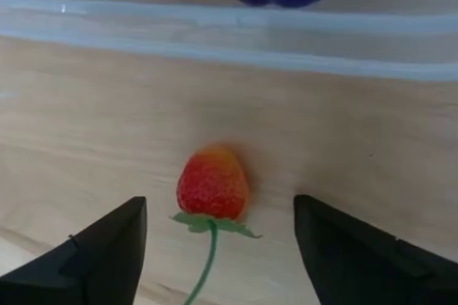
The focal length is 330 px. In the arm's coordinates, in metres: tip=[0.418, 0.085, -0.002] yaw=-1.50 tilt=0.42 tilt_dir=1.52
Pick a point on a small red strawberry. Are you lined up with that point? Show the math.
Small red strawberry: pixel (211, 184)
Spot straight below the gripper: (219, 209)
Offset right in the picture ≈ -0.001 m
Offset up in the picture ≈ 0.011 m
Picture right, in the arm's axes = (cos(yaw), sin(yaw)) = (cos(-1.50), sin(-1.50)) = (0.071, -0.997)
Picture up, in the arm's axes = (-sin(yaw), cos(yaw)) = (0.997, 0.071)
Move = offset right · picture right + offset up · picture up = -0.001 · (0.071, -0.997) + 0.011 · (0.997, 0.071) = (0.011, 0.002) m
Goal = tip + move = (0.418, 0.085) + (0.011, 0.002) = (0.429, 0.087) m
Distance to move = √(0.011² + 0.002²) = 0.011 m
Lined up (within 0.02 m)? 0.011 < 0.02, so yes
